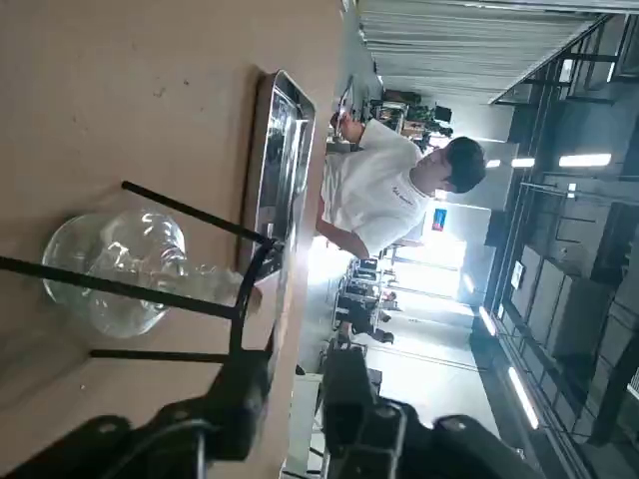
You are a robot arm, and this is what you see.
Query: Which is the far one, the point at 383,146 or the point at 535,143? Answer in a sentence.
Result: The point at 535,143 is deeper.
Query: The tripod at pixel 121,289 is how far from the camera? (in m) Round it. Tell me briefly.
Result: Looks like 0.2 m.
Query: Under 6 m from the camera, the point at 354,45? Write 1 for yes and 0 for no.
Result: 1
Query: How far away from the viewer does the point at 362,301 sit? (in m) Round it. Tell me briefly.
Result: About 6.1 m from the camera.
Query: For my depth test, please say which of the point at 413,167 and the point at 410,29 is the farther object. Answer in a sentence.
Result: The point at 410,29 is the farther one.
